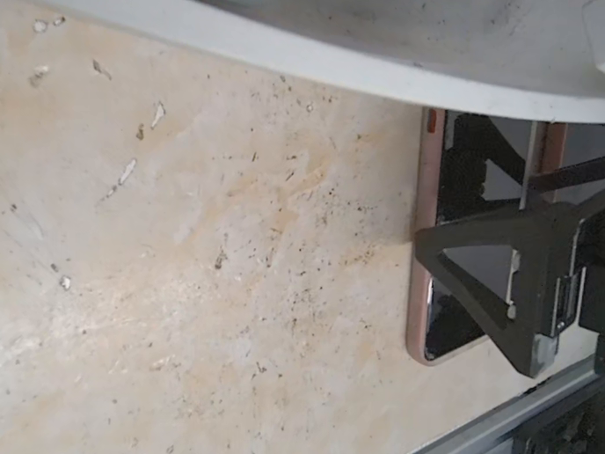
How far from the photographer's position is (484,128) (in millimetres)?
315

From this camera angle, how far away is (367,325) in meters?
0.305

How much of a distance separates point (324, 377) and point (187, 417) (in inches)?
3.06

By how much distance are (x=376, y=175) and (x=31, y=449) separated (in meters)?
0.183

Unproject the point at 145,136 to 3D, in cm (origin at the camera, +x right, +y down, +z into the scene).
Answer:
(-5.5, -2.9, 19.9)

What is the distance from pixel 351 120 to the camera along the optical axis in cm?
26.2

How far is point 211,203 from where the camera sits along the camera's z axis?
224 mm

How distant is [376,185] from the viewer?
283 millimetres

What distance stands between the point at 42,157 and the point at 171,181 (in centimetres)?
4.8

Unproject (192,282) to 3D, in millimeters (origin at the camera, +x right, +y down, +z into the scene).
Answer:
(-44, 21, 228)

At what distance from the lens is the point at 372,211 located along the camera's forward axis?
0.938ft

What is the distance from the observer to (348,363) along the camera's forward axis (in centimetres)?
30.5

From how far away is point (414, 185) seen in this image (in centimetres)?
30.1

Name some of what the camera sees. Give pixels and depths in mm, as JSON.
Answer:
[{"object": "pink-cased phone", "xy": [464, 163], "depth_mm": 309}]
